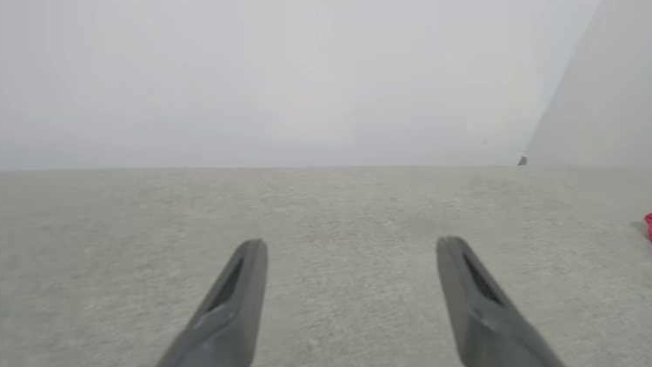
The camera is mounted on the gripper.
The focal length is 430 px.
Q: Straight-line distance, the spot at (603,227) to the spot at (151,29), in centimeters? Tell me briefly.
A: Approximately 41.2cm.
Q: How far from the camera would you say the spot at (329,208) is, in centimeters? Answer in a sentence.
A: I'd estimate 28.4cm.
Q: Answer this for the image: the spot at (142,156) closer to the camera than the spot at (49,30)?
A: No.
Q: What's the distance to the spot at (151,29) from the camera position, in centimeters? Answer in a sentence.
A: I'd estimate 37.9cm.
Q: Given the spot at (231,46) and the spot at (603,227), return the one closer to the camera. Answer in a sentence.
A: The spot at (603,227) is closer to the camera.
Q: How far is the spot at (329,208) to the spot at (49,30), in centimeters? Tell me briefly.
A: About 27.7cm, straight-line.
Q: What's the camera's distance to the spot at (528,231), in centimeters? Answer in a sentence.
A: It's about 29.3cm away.
